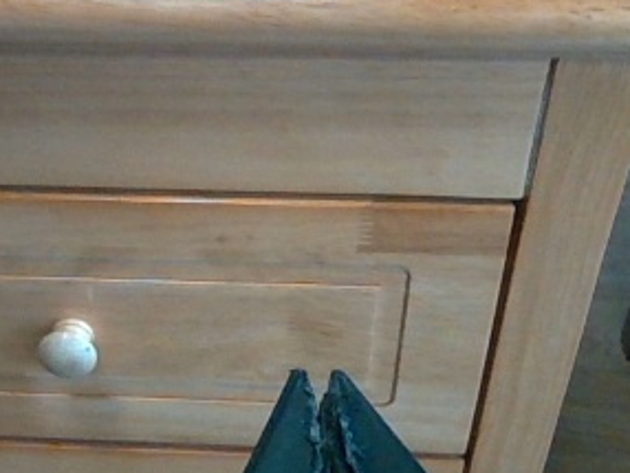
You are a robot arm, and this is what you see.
Depth to the round pale knob located at <64, 348>, please. Round it. Answer: Looks like 36 centimeters.
Tell me the distance from the viewpoint to the spot at pixel <364, 302>. Round it. Answer: Roughly 38 centimeters from the viewpoint.
At what distance from the camera does the spot at pixel <148, 240> appear? Round it. Answer: Depth: 35 centimeters.
When you look at this picture and think about how far things are from the camera, which would you say is nearer, the spot at pixel <529, 29> or the spot at pixel <84, 269>? Answer: The spot at pixel <529, 29> is closest.
What's the camera's distance to the spot at pixel <338, 172>? Round it. Answer: Roughly 34 centimeters.
